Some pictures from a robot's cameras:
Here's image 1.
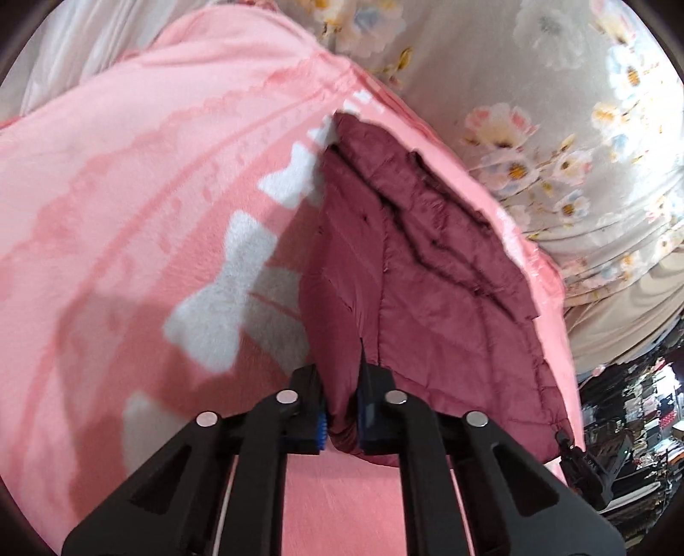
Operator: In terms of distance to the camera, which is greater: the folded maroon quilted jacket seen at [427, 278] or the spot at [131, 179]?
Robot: the folded maroon quilted jacket seen at [427, 278]
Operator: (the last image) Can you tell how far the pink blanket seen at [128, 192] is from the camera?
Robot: roughly 13.9 cm
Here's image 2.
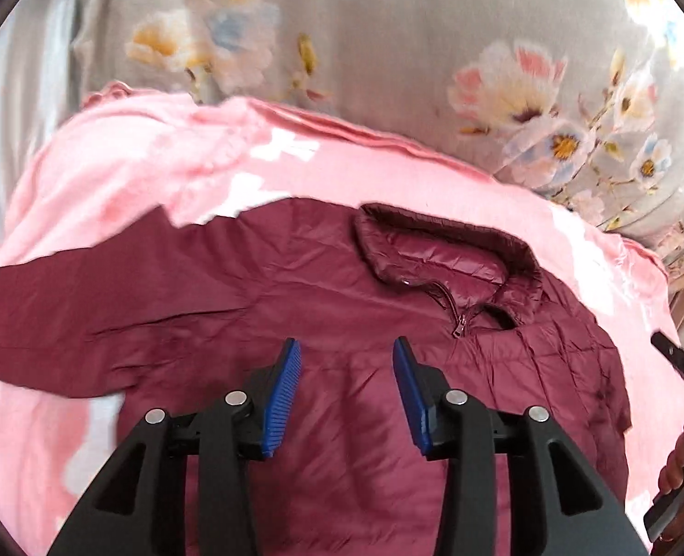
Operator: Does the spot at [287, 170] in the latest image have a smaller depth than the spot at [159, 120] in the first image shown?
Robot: no
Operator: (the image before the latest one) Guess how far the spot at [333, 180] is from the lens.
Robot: roughly 26.1 cm
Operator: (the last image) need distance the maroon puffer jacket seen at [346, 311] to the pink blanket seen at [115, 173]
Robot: roughly 32.4 cm
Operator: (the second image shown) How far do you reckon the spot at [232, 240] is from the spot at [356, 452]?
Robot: roughly 21.5 cm
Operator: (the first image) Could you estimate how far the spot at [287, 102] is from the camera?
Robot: roughly 35.6 cm
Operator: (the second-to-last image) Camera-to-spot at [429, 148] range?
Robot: roughly 59.9 cm
